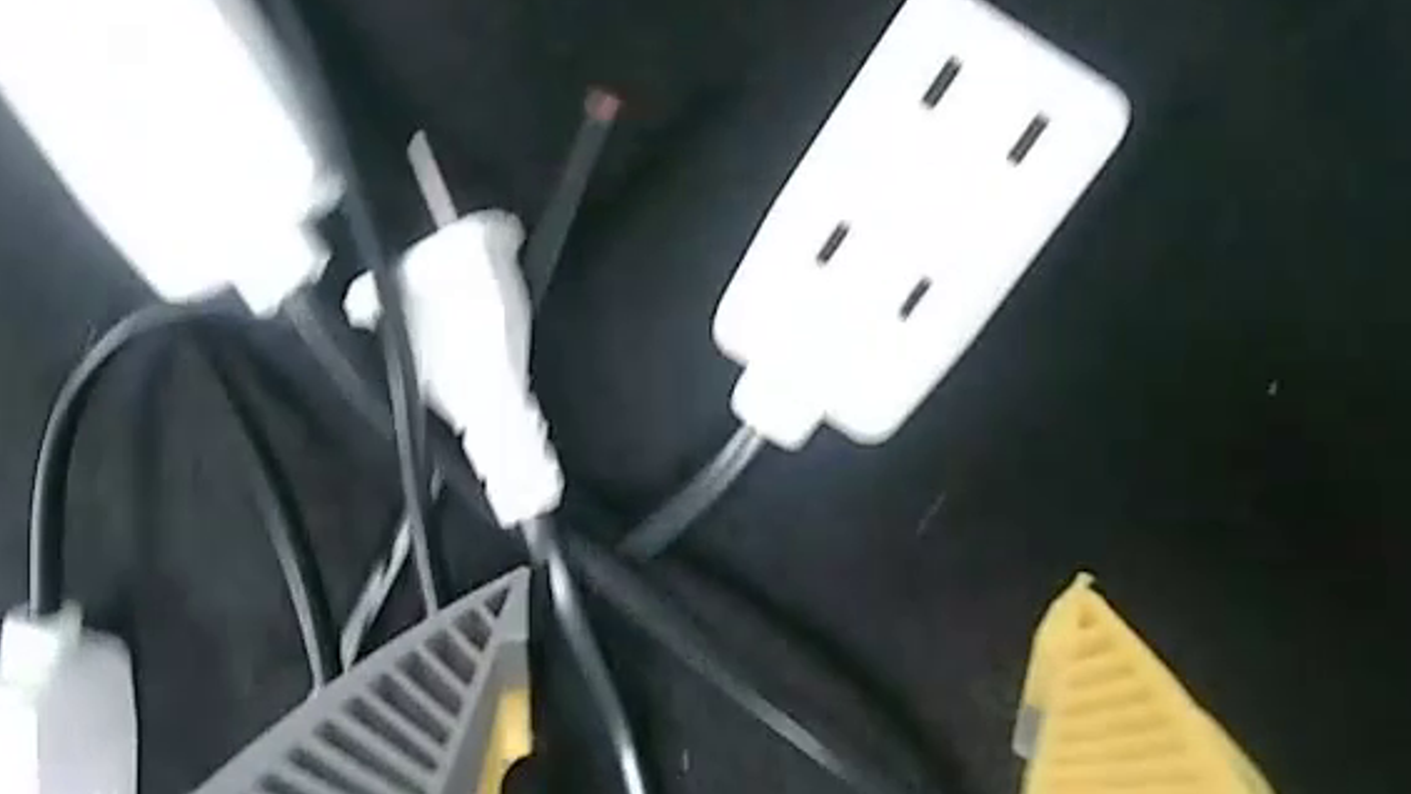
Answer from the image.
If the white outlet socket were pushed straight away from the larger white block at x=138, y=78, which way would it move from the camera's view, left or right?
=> right
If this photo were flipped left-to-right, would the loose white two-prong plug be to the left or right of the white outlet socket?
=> right
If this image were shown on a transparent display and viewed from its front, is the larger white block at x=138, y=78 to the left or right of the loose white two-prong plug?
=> left
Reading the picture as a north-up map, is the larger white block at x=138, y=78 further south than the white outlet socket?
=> no
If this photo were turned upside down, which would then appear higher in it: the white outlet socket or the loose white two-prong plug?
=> the loose white two-prong plug
